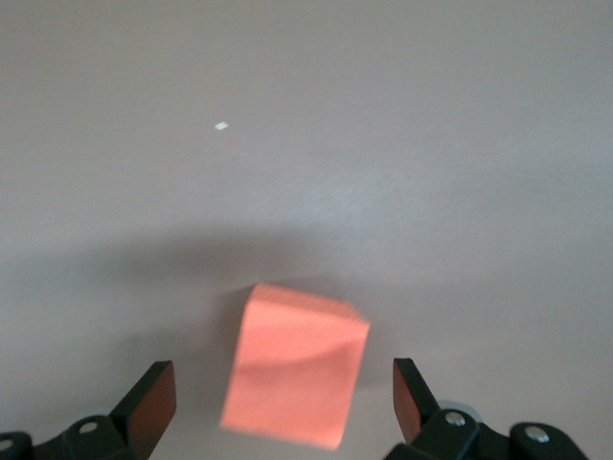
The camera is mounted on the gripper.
[request] From the camera, how far is point column 272, row 92?
[reply] 23.7 centimetres
[request] What depth would a depth sensor at the camera report for point column 527, row 28?
[reply] 25.5 centimetres
[request] Estimate the distance between the camera and point column 564, row 306.
[reply] 25.4 centimetres
